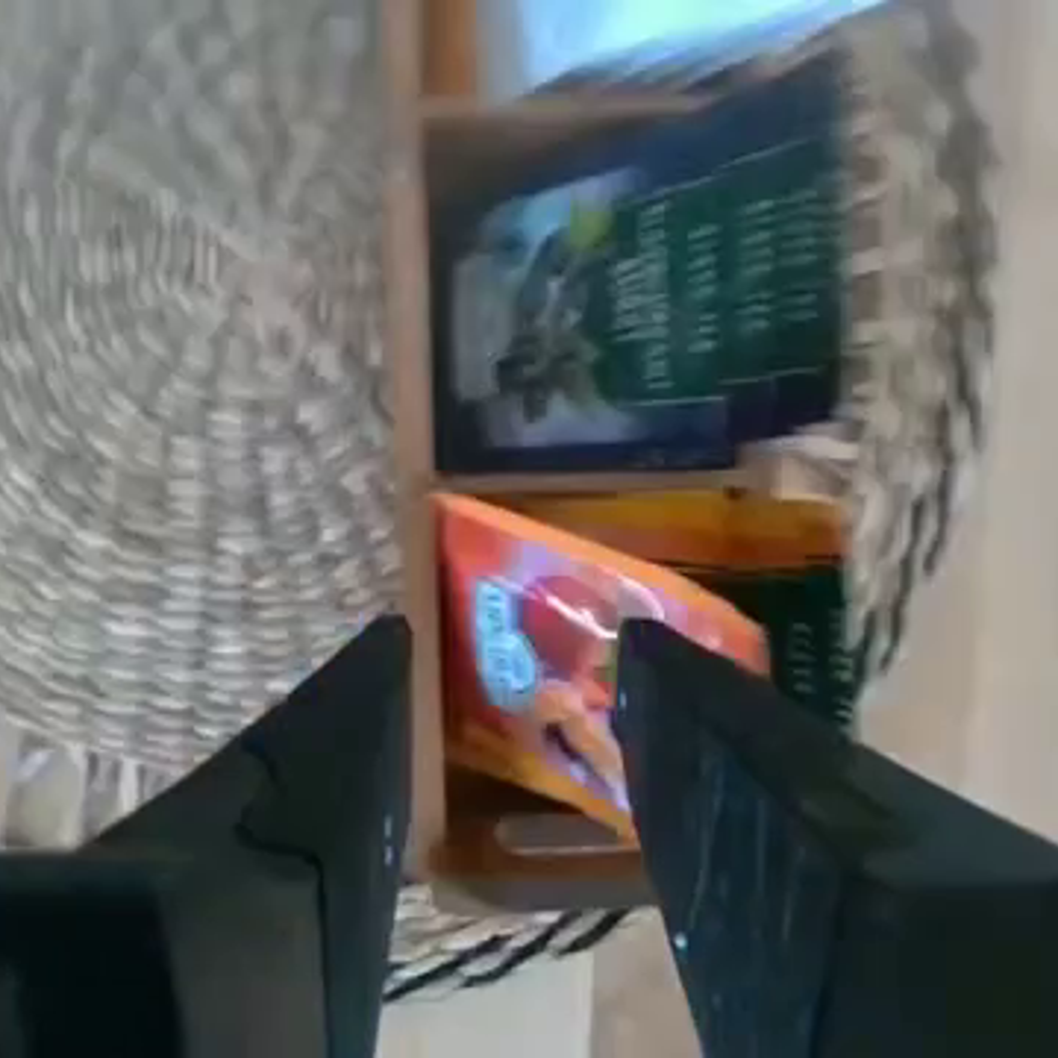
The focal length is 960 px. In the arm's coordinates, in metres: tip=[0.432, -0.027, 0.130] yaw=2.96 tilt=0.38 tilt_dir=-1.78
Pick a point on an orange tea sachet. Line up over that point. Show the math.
Orange tea sachet: at (583, 674)
Going straight down, the gripper lands at: (479, 634)
Offset right in the picture ≈ 0.019 m
Offset up in the picture ≈ -0.007 m
Picture right, in the arm's axes = (cos(yaw), sin(yaw)) = (cos(2.96), sin(2.96)) = (-0.984, 0.181)
Picture up, in the arm's axes = (-sin(yaw), cos(yaw)) = (-0.181, -0.984)
Move = offset right · picture right + offset up · picture up = 0.019 · (-0.984, 0.181) + (-0.007) · (-0.181, -0.984) = (-0.017, 0.010) m
Target = tip + move = (0.432, -0.027) + (-0.017, 0.010) = (0.415, -0.017) m
Length of the move = √((-0.017)² + 0.010²) = 0.01972 m
Lined up before moving (within 0.02 m)? 0.01972 < 0.02, so yes
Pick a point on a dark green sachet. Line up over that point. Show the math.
Dark green sachet: at (668, 301)
Going straight down, the gripper lands at: (479, 634)
Offset right in the picture ≈ 0.035 m
Offset up in the picture ≈ 0.064 m
Picture right, in the arm's axes = (cos(yaw), sin(yaw)) = (cos(2.96), sin(2.96)) = (-0.984, 0.181)
Picture up, in the arm's axes = (-sin(yaw), cos(yaw)) = (-0.181, -0.984)
Move = offset right · picture right + offset up · picture up = 0.035 · (-0.984, 0.181) + 0.064 · (-0.181, -0.984) = (-0.046, -0.057) m
Target = tip + move = (0.432, -0.027) + (-0.046, -0.057) = (0.386, -0.084) m
Length of the move = √((-0.046)² + (-0.057)²) = 0.073 m
Lined up before moving (within 0.02 m)? 0.073 ≥ 0.02, so no
